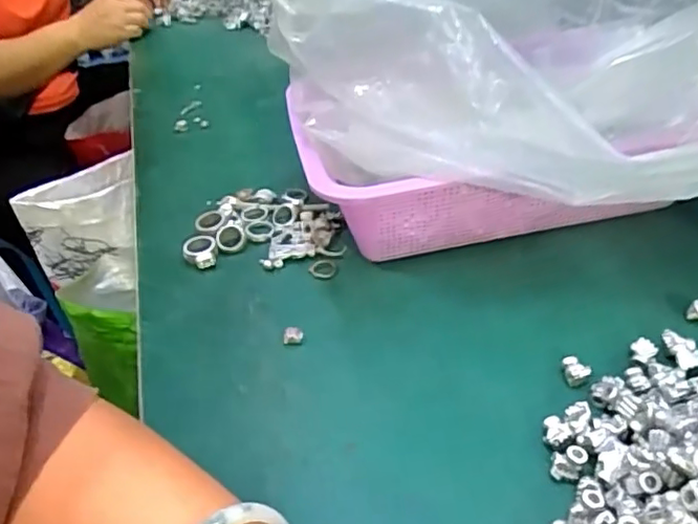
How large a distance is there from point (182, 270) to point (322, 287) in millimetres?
113

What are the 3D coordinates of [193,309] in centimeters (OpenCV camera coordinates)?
(-11.0, 3.4, 43.9)

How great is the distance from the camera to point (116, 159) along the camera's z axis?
78.4cm

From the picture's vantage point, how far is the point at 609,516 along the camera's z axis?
27.8cm

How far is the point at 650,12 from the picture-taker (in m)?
0.507

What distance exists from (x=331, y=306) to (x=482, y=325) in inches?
4.02

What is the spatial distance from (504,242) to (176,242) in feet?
0.831

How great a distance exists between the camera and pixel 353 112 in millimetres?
411

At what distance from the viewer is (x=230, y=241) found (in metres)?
0.490

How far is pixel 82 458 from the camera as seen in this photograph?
245mm

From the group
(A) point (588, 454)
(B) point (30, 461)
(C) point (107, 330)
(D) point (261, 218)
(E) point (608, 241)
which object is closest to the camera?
(B) point (30, 461)

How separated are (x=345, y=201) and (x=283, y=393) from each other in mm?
123

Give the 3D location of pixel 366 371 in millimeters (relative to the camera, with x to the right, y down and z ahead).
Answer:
(11, 67, 381)

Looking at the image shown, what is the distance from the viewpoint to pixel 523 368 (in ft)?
1.212

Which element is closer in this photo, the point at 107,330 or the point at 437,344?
the point at 437,344

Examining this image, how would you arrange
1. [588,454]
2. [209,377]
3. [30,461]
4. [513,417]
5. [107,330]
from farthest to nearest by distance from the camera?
[107,330] → [209,377] → [513,417] → [588,454] → [30,461]

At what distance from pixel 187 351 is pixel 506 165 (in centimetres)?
23.3

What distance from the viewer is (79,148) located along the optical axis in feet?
3.437

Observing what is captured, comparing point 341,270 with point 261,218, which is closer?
point 341,270

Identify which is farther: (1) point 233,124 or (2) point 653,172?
(1) point 233,124

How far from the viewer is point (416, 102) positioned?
38.7cm

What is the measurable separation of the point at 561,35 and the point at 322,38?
261 mm

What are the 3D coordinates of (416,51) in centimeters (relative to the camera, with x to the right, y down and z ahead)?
(4.1, -12.7, 37.6)
